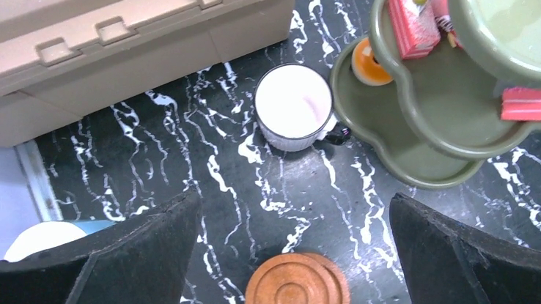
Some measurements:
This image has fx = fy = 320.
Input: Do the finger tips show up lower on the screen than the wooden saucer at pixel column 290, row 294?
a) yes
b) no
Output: b)
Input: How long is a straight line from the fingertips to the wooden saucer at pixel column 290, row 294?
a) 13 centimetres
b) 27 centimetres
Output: b)
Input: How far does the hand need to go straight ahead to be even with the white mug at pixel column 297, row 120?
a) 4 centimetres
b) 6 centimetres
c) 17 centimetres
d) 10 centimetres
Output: c)
